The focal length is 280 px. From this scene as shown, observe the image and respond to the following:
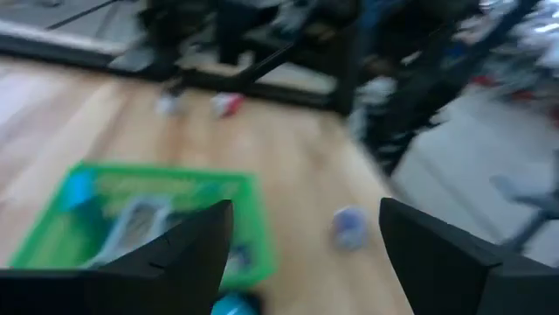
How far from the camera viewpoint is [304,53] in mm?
316

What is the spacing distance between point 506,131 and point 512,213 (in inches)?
96.70

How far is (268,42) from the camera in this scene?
0.793m

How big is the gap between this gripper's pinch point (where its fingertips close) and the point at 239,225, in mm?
158

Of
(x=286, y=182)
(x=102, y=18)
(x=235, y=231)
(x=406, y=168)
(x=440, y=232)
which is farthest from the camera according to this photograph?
(x=102, y=18)

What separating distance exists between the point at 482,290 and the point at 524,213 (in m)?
2.949

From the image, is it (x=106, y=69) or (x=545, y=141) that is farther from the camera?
(x=545, y=141)

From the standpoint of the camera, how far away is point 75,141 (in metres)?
0.331

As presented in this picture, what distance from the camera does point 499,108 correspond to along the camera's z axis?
508.1cm

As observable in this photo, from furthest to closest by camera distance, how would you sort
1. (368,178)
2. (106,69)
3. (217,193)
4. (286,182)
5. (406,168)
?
(406,168), (106,69), (368,178), (286,182), (217,193)

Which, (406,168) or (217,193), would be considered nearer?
(217,193)

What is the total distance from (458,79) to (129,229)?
70.7 cm

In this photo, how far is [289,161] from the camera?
16.37 inches

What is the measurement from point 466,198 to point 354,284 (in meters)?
2.402

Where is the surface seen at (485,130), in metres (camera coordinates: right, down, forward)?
(2.776, -0.401, 3.829)

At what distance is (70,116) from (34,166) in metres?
0.109

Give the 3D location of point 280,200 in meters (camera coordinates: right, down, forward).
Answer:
(-0.001, 0.049, 0.341)

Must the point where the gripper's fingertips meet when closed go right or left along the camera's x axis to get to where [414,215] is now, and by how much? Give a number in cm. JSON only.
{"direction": "right", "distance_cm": 3.1}

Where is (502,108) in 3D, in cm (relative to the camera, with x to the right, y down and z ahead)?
(400.2, -92.8, 507.7)

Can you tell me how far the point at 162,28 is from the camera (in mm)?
473

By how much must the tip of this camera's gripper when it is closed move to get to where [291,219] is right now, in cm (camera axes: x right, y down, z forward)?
(0.0, 4.7, 21.0)

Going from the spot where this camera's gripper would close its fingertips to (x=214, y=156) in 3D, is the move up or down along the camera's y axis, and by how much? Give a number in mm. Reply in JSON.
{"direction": "up", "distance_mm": 24}

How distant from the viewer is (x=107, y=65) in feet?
1.614

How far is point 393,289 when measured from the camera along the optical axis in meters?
0.276

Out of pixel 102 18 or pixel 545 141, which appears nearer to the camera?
pixel 102 18

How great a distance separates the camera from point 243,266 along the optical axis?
0.700 feet

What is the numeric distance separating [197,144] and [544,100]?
6.348 m
